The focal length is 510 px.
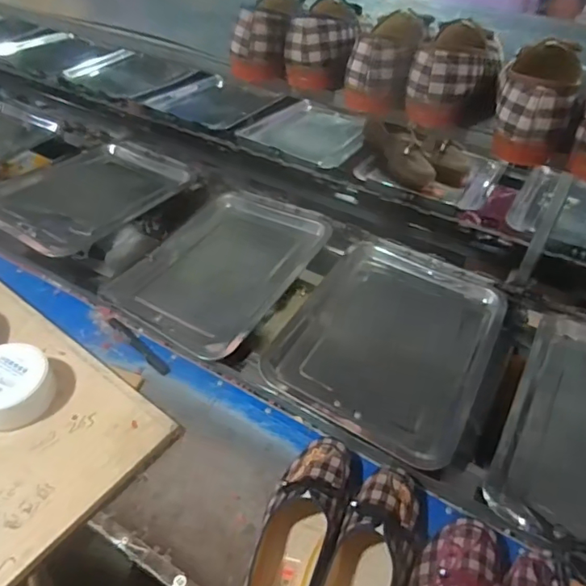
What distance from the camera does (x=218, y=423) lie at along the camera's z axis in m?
0.69

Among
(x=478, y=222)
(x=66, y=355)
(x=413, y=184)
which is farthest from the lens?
(x=413, y=184)

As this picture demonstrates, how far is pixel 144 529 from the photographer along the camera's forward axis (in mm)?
587

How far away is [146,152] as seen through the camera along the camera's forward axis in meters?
1.13

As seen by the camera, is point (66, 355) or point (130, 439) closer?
point (130, 439)

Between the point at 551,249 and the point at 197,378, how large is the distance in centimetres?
66.5

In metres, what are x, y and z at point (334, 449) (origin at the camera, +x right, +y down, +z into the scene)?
(0.050, 0.189, 0.618)

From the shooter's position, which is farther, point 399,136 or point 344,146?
point 344,146

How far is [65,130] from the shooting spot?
1.22 meters

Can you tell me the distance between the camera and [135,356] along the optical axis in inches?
30.25

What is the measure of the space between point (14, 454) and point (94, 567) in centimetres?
44.9

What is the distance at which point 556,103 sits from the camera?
1.443ft

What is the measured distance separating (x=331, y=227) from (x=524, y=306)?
354 millimetres

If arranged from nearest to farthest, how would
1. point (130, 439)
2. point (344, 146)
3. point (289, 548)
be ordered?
point (289, 548) < point (130, 439) < point (344, 146)

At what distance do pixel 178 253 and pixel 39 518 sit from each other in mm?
481

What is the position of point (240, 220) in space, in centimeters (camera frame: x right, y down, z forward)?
(-10.0, -13.8, 97.4)

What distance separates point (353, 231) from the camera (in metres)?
0.94

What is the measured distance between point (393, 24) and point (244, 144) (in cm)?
61.0

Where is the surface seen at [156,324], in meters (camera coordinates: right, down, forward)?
(-0.216, 0.050, 0.802)

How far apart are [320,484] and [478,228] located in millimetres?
595

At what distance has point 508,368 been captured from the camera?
0.78 meters

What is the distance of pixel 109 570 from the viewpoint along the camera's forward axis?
0.96 meters

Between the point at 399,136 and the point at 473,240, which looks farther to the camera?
the point at 399,136
